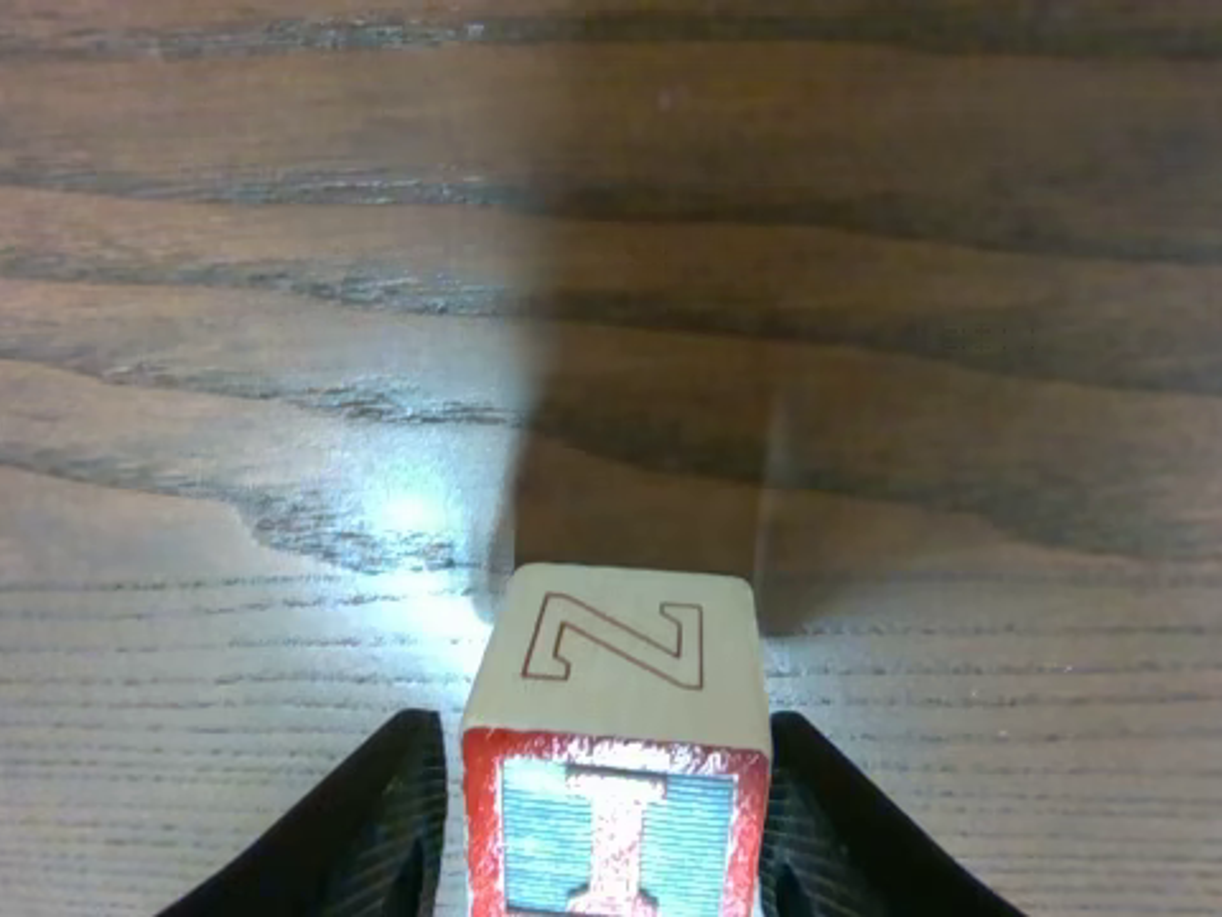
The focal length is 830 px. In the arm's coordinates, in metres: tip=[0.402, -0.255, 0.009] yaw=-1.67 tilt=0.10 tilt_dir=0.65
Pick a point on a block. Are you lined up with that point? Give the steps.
Block: at (617, 734)
Where the gripper would land: (584, 752)
Error right in the image ≈ 0.005 m
Error up in the image ≈ 0.014 m
Image right, in the arm's axes = (cos(yaw), sin(yaw)) = (cos(-1.67), sin(-1.67)) = (-0.099, -0.995)
Image up, in the arm's axes = (-sin(yaw), cos(yaw)) = (0.995, -0.099)
Move = error right × image right + error up × image up = 0.005 × (-0.099, -0.995) + 0.014 × (0.995, -0.099) = (0.013, -0.006) m
Target = tip + move = (0.402, -0.255) + (0.013, -0.006) = (0.415, -0.261) m
Distance to move = √(0.013² + (-0.006)²) = 0.014 m
Lined up (within 0.02 m)? 0.014 < 0.02, so yes
